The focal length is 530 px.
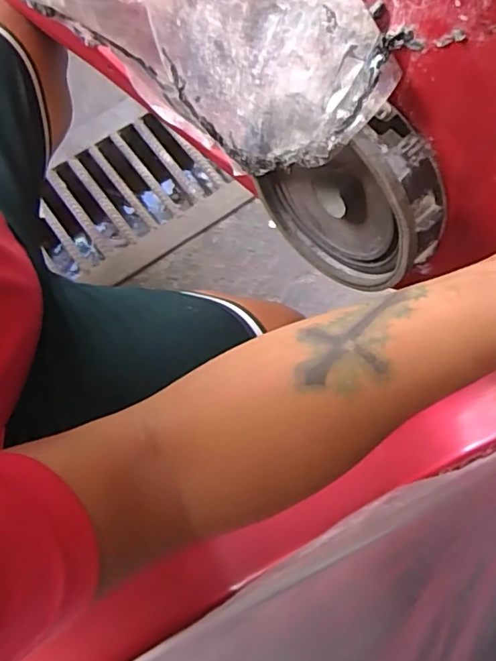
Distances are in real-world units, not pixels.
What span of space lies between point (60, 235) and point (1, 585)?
0.81 meters

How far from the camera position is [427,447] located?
49.3 cm

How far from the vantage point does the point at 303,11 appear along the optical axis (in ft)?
1.03

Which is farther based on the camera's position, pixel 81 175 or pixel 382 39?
pixel 81 175

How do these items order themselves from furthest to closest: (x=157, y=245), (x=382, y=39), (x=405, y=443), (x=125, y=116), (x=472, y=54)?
(x=125, y=116), (x=157, y=245), (x=405, y=443), (x=382, y=39), (x=472, y=54)

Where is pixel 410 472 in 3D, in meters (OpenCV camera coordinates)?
(0.151, 0.132, 0.486)

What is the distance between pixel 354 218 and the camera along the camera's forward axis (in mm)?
413

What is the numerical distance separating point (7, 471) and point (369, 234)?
29.8cm

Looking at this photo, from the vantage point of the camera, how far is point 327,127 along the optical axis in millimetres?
331

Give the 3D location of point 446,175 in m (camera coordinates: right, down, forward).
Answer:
(0.128, -0.100, 0.339)

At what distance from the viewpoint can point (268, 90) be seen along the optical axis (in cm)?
35.3

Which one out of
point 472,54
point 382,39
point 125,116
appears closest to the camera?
point 472,54

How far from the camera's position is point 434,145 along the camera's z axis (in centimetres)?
33.0

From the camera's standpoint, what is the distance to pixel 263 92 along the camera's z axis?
35.8cm

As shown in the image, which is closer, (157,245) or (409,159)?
(409,159)

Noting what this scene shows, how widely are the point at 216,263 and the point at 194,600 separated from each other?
564mm

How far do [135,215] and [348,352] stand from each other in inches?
28.88

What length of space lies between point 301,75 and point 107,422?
0.802 ft

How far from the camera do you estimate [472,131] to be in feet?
0.99

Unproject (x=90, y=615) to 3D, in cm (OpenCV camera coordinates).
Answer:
(-13.5, 24.4, 45.1)

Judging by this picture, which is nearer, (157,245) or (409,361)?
(409,361)

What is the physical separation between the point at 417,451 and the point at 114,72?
1.709 feet

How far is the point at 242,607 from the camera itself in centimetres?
40.7
